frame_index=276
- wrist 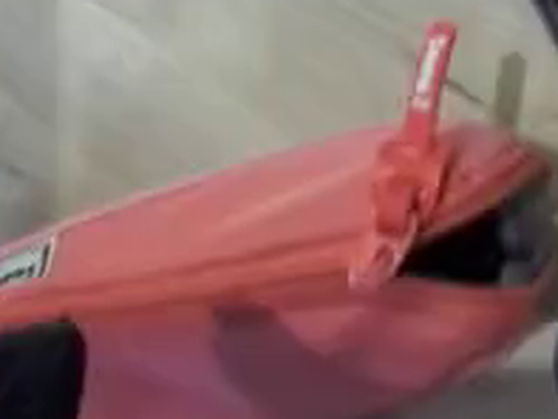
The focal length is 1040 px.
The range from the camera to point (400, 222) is 0.252 metres.
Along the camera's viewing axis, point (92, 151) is 0.386 metres out.
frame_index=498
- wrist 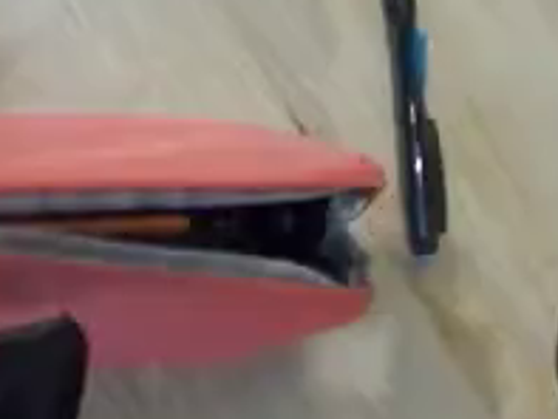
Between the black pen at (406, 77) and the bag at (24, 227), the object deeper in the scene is the black pen.
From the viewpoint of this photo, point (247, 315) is 0.334 metres away.
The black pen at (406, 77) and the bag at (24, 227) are 0.176 metres apart.
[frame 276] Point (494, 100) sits 0.335 metres from the camera.
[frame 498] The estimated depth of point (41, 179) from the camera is 0.306 metres.
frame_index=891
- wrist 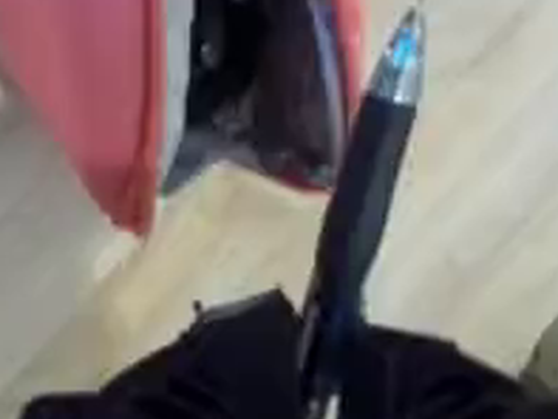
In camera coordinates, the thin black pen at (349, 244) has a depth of 0.187 metres.
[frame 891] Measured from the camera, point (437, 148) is 0.403 metres away.
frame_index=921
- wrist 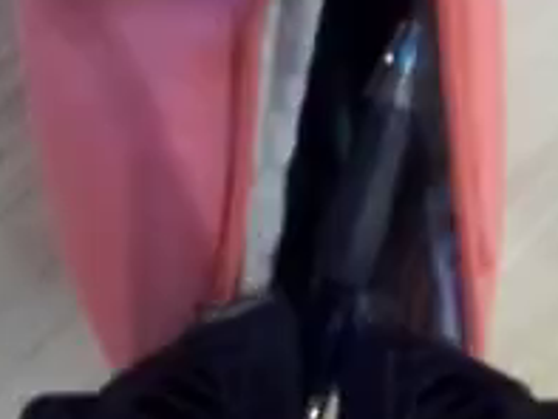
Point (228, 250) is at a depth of 0.187 metres.
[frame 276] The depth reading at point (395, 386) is 0.277 metres.
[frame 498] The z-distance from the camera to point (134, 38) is 0.403 metres.
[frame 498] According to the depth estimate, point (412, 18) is 0.414 metres from the camera.
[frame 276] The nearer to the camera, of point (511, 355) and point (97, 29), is point (511, 355).
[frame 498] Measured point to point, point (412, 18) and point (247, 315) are 0.150 metres apart.
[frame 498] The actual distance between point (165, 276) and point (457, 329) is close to 0.158 metres.
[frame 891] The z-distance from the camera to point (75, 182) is 0.346 metres.
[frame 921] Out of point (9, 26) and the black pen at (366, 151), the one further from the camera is point (9, 26).
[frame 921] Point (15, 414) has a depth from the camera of 0.292 metres.
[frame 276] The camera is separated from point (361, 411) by 0.291 metres.
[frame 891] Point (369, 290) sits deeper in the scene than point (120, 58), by 0.172 metres.
